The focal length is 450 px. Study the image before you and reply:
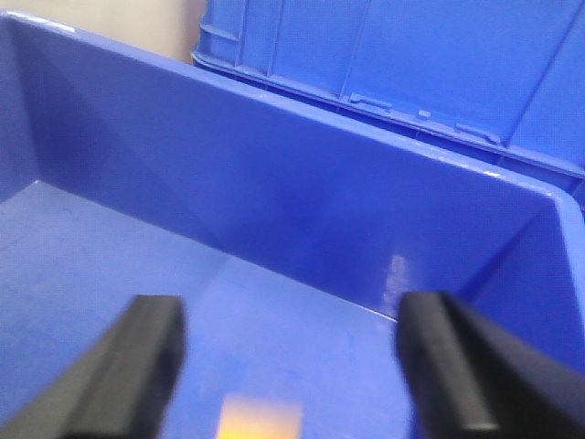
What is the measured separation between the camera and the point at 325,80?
0.390 meters

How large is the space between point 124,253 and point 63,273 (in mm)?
54

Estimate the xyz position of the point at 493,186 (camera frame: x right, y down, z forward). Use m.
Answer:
(0.146, -0.013, 0.327)

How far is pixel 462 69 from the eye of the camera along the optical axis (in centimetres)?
35.7

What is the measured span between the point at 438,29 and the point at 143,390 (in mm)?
344

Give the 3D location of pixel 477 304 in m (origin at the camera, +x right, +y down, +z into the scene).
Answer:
(0.143, 0.077, 0.348)

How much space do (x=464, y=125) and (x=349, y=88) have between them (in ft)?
0.333

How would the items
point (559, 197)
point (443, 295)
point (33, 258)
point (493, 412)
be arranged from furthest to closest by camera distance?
point (33, 258)
point (559, 197)
point (443, 295)
point (493, 412)

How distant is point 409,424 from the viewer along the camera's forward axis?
342 mm

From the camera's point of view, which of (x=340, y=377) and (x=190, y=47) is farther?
(x=190, y=47)

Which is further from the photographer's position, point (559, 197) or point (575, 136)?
point (575, 136)

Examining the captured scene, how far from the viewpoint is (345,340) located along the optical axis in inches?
15.62

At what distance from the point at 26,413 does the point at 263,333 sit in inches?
12.93

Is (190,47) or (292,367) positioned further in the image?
(190,47)

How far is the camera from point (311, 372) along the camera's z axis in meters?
0.367

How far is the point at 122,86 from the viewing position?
38.1cm

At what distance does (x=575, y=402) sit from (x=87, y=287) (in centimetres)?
39.4

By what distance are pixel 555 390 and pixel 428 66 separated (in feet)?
1.098

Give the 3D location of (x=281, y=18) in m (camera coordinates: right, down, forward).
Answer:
(-0.008, -0.153, 0.373)

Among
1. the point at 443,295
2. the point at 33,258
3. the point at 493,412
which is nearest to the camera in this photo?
the point at 493,412

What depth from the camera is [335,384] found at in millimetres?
362

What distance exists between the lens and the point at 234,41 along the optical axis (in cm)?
39.4

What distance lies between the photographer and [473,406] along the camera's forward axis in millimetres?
74
